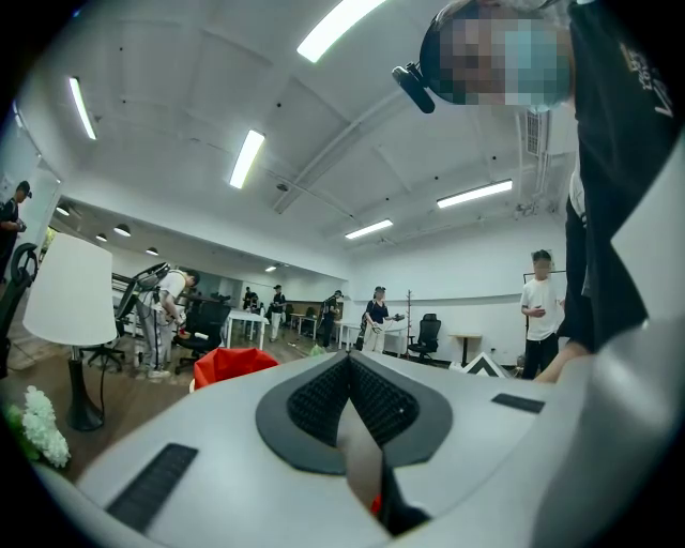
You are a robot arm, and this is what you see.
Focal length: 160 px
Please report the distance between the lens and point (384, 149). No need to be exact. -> 2.16 meters.
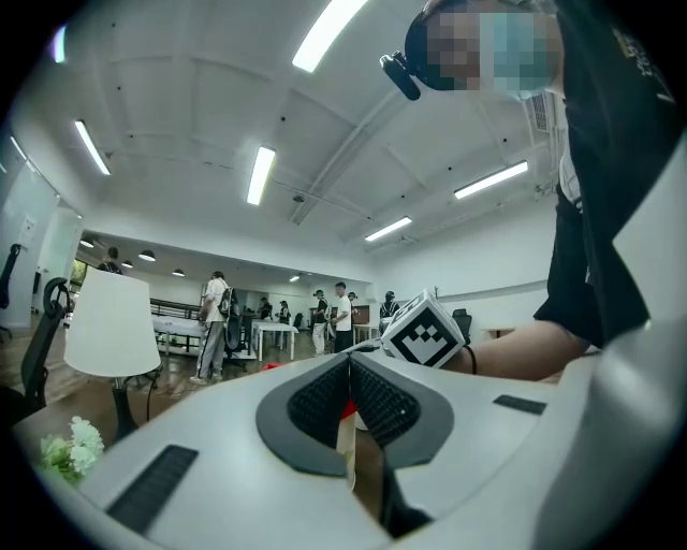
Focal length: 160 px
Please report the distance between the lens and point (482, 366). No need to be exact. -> 0.14 meters.
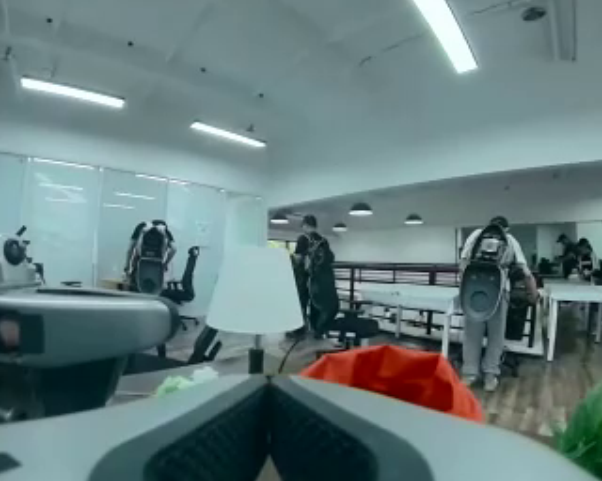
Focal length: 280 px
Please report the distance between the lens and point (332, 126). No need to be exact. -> 4.75 meters.
